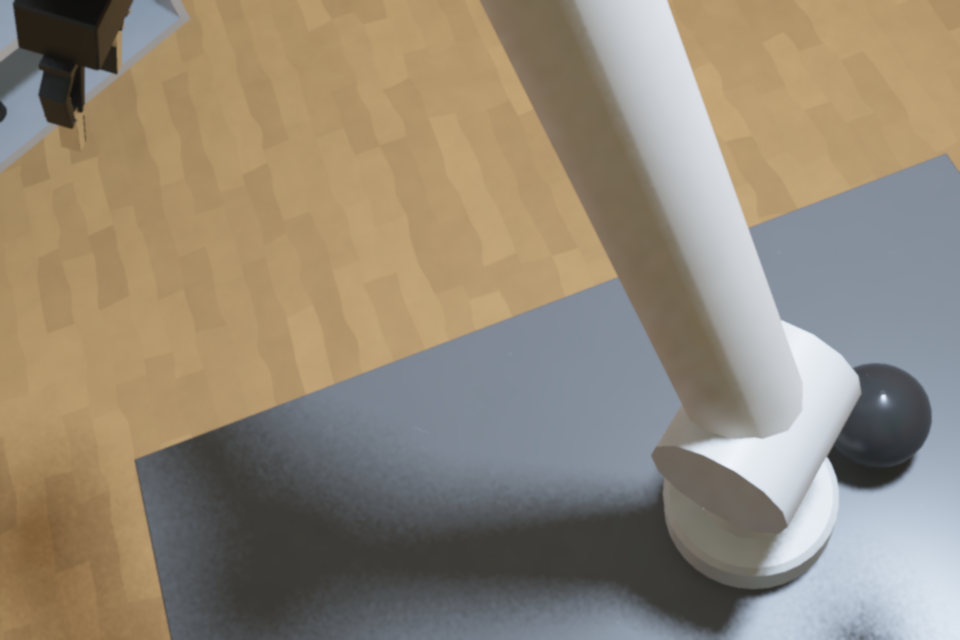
Q: What's the depth of the ball at pixel [885, 418] in this frame?
a: 33.3 centimetres
b: 75.0 centimetres
c: 112.6 centimetres
d: 50.0 centimetres
A: b
Q: Given point [67, 459] and point [903, 432], return the one closer to the camera.
a: point [67, 459]
b: point [903, 432]
A: b
Q: Between point [895, 446] and point [683, 155], which is further from where the shot was taken?
a: point [895, 446]
b: point [683, 155]
A: a
Q: Which is nearer in depth, point [433, 518] or point [835, 24]?
a: point [433, 518]
b: point [835, 24]
A: a
